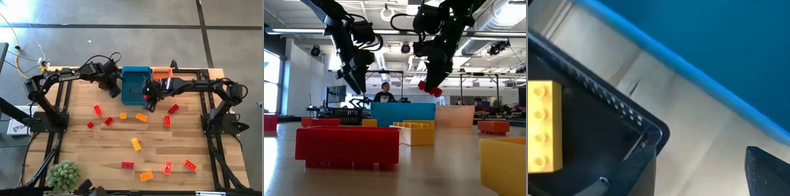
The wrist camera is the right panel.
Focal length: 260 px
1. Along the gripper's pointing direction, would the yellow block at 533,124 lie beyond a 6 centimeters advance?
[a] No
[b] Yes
b
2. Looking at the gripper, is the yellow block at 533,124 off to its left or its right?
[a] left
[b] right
a
